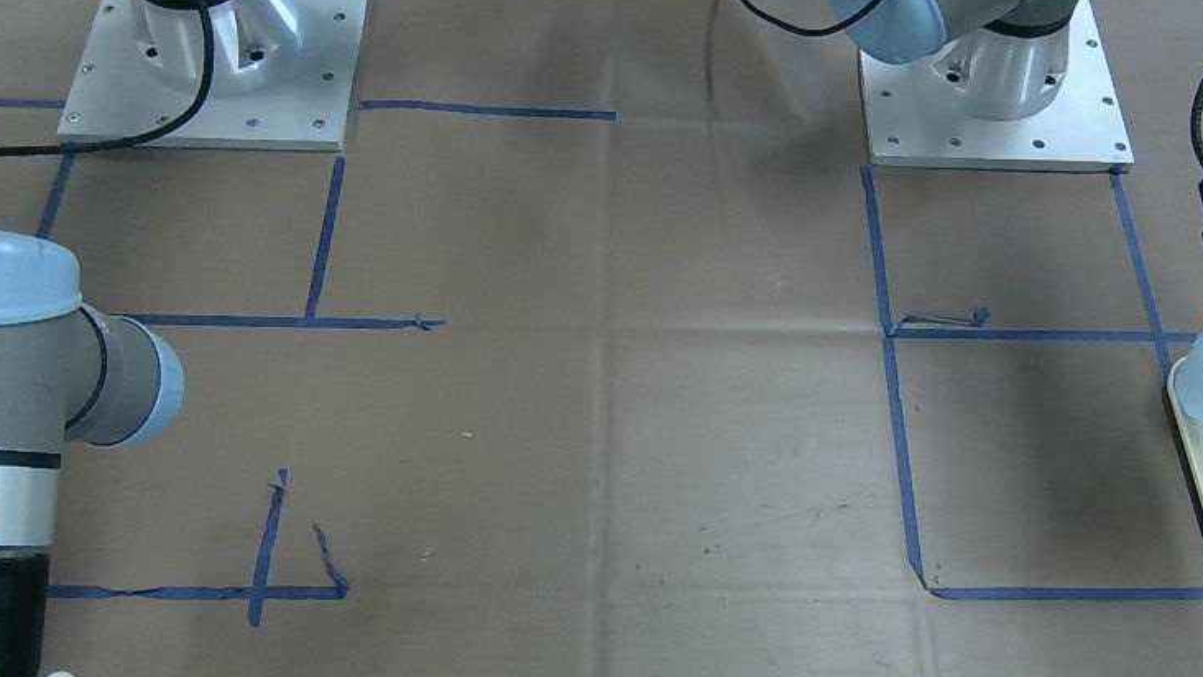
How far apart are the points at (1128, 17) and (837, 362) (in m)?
0.558
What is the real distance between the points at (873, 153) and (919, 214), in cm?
8.1
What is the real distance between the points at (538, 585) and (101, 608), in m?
0.315
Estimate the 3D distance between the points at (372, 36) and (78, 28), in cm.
28.1
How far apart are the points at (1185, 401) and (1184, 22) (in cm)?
49.1
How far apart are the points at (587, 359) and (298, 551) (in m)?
0.273
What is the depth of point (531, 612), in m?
0.840
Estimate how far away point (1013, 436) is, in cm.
93.8
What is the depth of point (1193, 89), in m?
1.156
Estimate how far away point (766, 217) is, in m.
1.041
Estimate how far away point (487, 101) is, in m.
1.093
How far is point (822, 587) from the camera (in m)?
0.864
